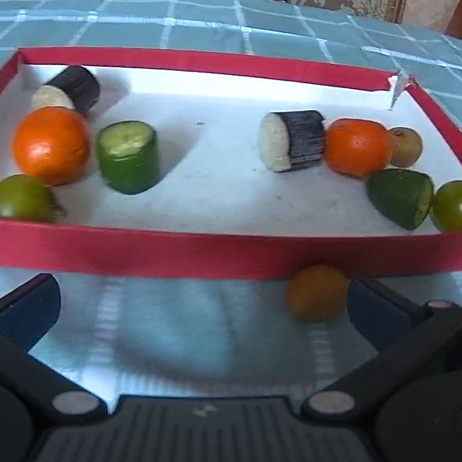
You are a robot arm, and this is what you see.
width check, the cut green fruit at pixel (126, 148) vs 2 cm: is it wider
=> Yes.
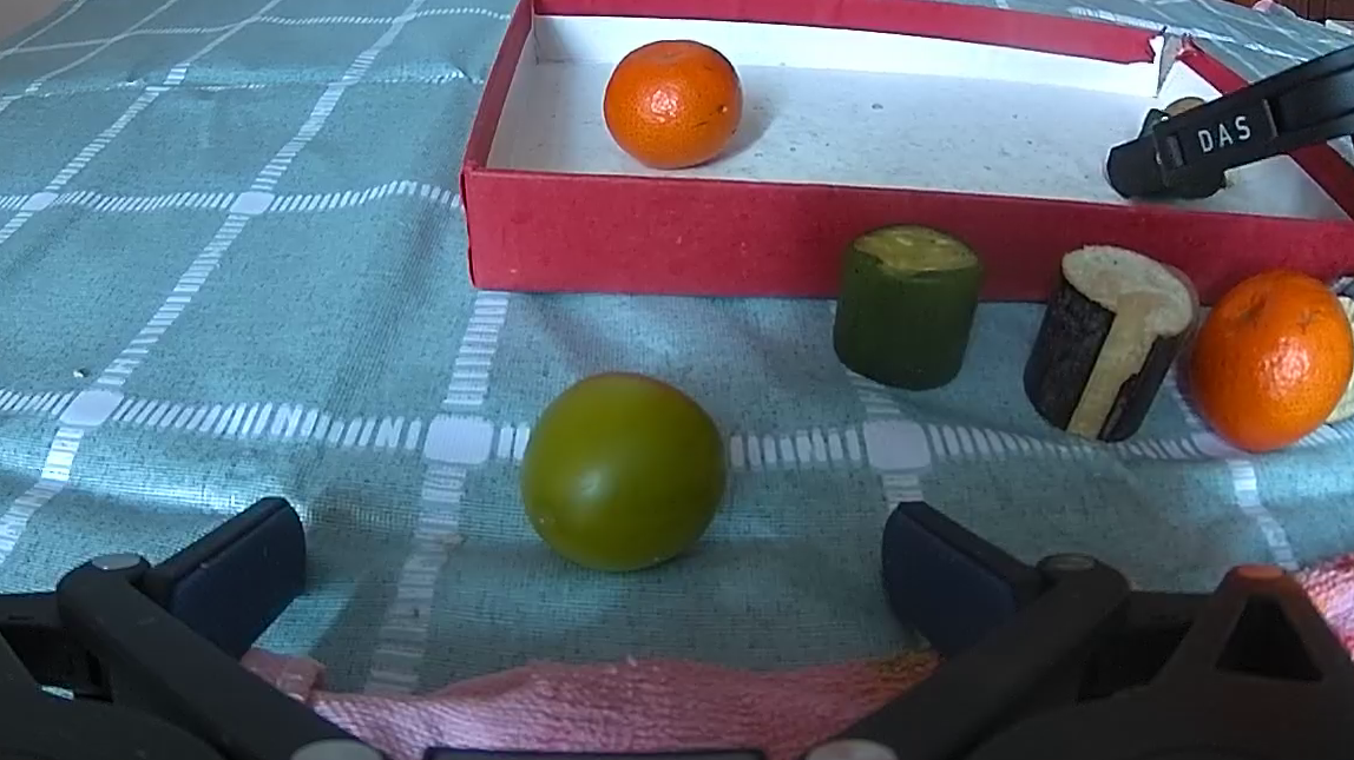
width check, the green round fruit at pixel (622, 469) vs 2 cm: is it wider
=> Yes.
